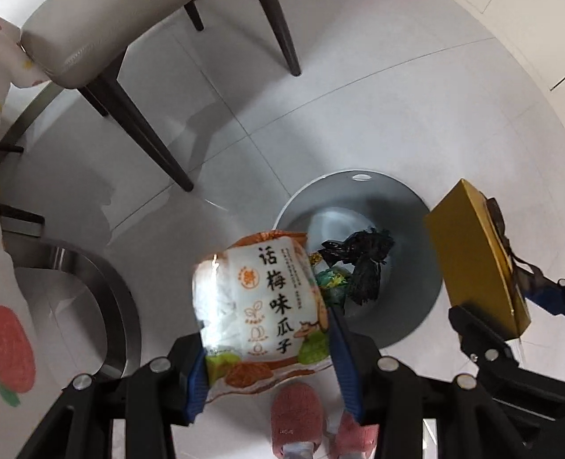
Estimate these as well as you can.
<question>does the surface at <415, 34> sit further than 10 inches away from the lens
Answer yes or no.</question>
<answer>yes</answer>
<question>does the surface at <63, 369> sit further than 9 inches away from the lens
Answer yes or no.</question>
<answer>yes</answer>
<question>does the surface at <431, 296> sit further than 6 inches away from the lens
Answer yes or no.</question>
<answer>yes</answer>
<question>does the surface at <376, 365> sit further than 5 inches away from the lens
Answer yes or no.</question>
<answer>no</answer>
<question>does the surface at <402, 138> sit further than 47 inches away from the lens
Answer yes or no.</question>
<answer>no</answer>
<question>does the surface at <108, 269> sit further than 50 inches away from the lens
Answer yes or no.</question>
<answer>no</answer>
